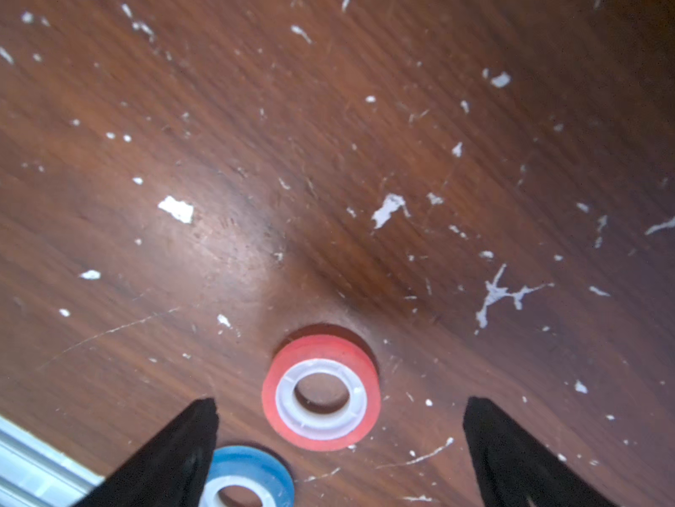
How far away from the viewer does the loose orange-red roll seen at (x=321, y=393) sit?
From the lens, the loose orange-red roll seen at (x=321, y=393) is about 13.2 centimetres away.
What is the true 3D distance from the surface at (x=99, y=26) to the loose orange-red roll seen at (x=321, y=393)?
The 3D distance between the surface at (x=99, y=26) and the loose orange-red roll seen at (x=321, y=393) comes to 15.9 centimetres.
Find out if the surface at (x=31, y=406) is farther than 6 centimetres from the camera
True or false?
true
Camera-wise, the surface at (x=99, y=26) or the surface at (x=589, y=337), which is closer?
Comparing the surface at (x=99, y=26) and the surface at (x=589, y=337), the smaller distance from the camera belongs to the surface at (x=99, y=26).
